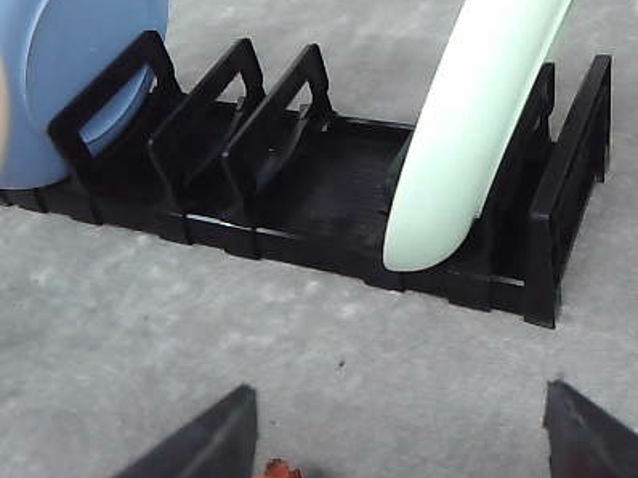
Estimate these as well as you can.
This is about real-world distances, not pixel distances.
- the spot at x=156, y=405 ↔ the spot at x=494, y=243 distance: 19 cm
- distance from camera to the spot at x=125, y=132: 51 cm
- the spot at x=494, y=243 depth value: 34 cm
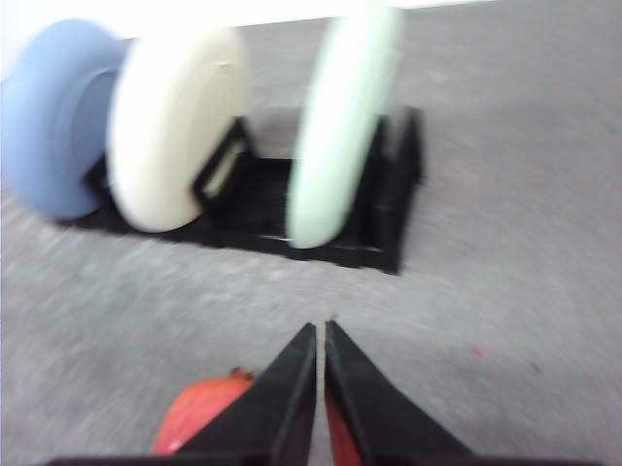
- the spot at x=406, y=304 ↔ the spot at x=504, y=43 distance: 38 cm
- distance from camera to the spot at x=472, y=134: 45 cm
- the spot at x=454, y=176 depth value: 41 cm
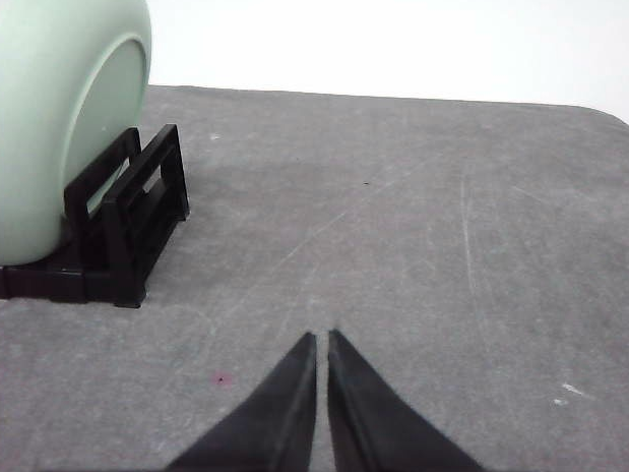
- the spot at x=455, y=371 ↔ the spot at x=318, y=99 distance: 49 cm
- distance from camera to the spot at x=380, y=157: 51 cm
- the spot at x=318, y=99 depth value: 66 cm
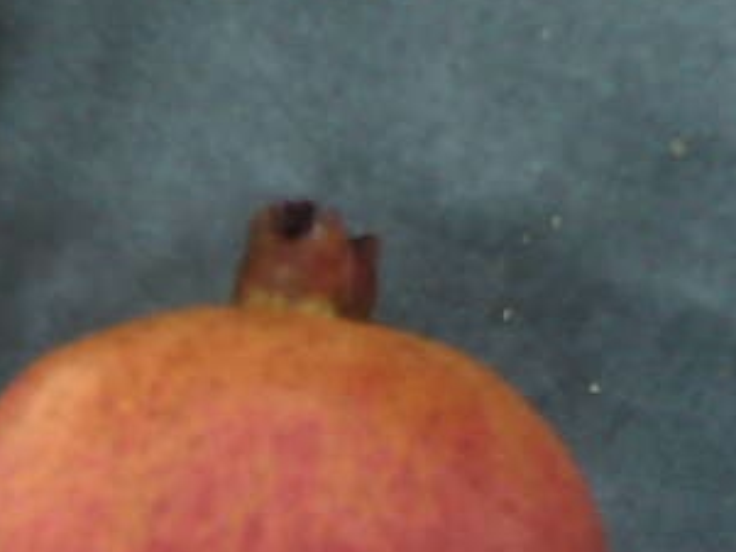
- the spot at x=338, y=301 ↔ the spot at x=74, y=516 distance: 4 cm
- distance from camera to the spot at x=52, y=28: 16 cm
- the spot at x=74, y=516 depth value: 9 cm
